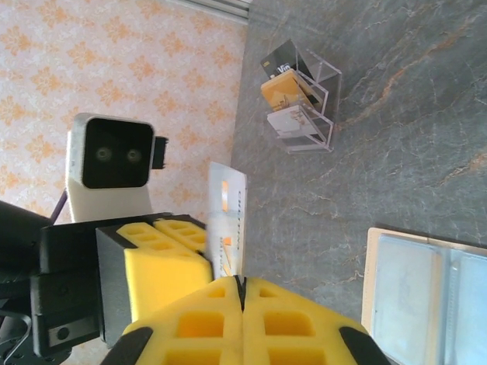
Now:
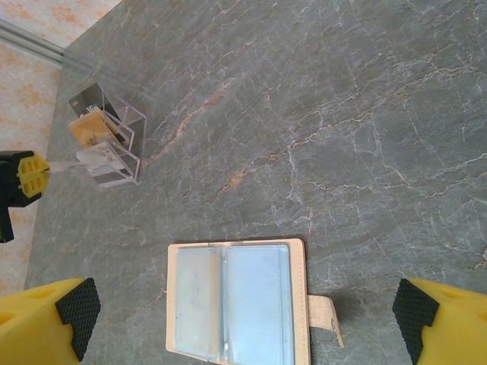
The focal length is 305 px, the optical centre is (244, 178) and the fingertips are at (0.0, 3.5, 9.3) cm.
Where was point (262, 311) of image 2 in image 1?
out of view
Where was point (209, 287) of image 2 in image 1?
[426, 293]
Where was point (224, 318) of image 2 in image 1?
[447, 339]
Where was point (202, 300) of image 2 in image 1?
[414, 305]
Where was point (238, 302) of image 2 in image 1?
[473, 328]
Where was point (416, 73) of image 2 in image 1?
out of view
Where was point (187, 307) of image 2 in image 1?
[392, 304]
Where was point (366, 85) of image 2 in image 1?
out of view
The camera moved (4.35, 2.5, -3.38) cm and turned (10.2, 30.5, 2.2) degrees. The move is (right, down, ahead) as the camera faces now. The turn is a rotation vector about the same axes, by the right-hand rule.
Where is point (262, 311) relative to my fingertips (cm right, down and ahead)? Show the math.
Same point in image 1: out of view, so can't triangulate
Estimated depth: about 23.9 cm
Right of the camera = (x - centre x) * depth / focal length = (262 - 244) * 23.9 / 305 = 1.4 cm
Down from the camera = (y - centre y) * depth / focal length = (311 - 178) * 23.9 / 305 = 10.4 cm
Offset = (right, down, depth) - fingertips = (1.4, 10.4, 23.9) - (0.0, 3.5, 9.3) = (1.4, 6.9, 14.6) cm
Would the fingertips close on that exact spot? no
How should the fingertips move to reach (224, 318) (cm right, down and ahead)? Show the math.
Same point in image 1: (447, 339)
Lens distortion: small
Without the rotation = (447, 339) rotated by (-10.2, -30.5, -2.2) degrees = (276, 373)
Disparity in y = 373 - 318 = 55 px
Pixels from centre = 373 - 178 = 195 px
Depth = (focal length * move down - pixels from centre * move ahead) / disparity = (305 * 2.5 - 195 * (-3.38)) / 55 = (762.5 - (-659.1)) / 55 = 1421.6 / 55 = 25.8 cm
Right of the camera: about -1.8 cm
Down from the camera: about 12.0 cm
Offset = (right, down, depth) - fingertips = (-1.8, 12.0, 25.8) - (0.0, 3.5, 9.3) = (-1.8, 8.5, 16.5) cm
Would the fingertips close on that exact spot? no
